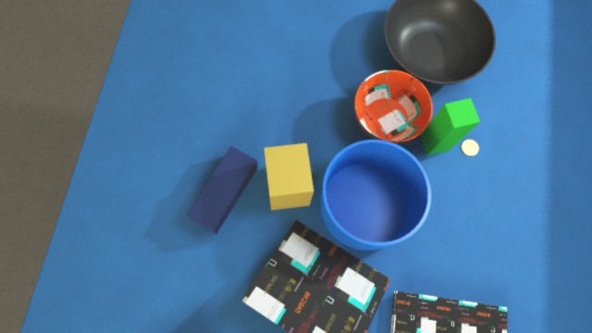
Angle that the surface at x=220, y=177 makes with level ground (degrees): 0 deg
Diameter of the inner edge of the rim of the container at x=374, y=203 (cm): 13.1 centimeters
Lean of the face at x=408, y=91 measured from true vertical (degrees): 24 deg
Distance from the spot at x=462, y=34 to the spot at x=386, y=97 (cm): 17.0 centimeters
